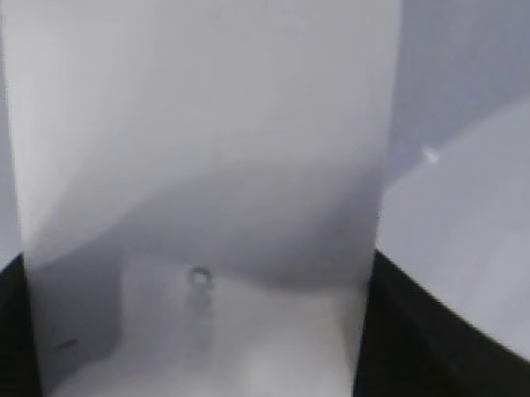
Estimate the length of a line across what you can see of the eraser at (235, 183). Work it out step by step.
True span: about 6.0 cm
Opposite edges: (15, 183), (382, 183)
Span in pixels = 382 - 15 = 367 px
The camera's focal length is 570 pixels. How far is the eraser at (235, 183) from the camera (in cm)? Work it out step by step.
Depth = focal length * true span / span in pixels = 570 * 6.0 / 367 = 9.3 cm
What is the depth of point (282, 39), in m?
0.085
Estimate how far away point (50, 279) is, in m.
0.098
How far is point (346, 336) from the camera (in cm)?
10.3
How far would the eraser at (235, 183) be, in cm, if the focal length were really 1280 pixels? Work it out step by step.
Depth = focal length * true span / span in pixels = 1280 * 6.0 / 367 = 20.9 cm
